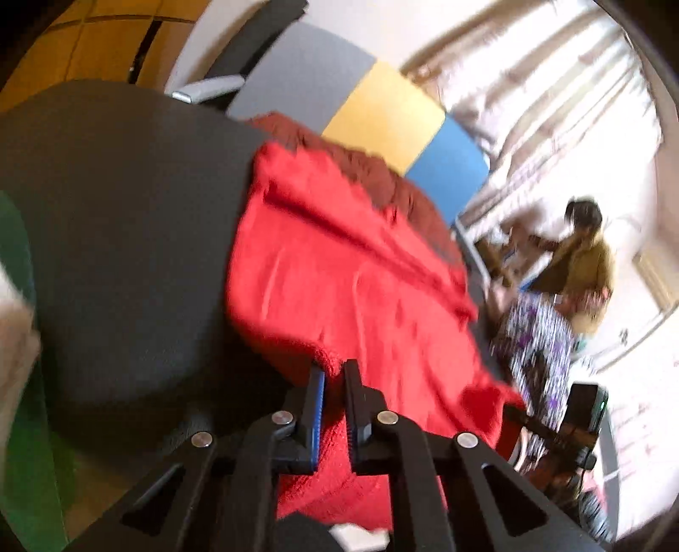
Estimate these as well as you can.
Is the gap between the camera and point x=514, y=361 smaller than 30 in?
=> yes
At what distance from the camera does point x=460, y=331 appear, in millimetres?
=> 407 mm
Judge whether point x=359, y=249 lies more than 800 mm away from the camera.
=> no
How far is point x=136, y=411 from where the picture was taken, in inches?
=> 5 in
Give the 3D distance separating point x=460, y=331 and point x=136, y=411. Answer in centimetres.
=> 45 cm
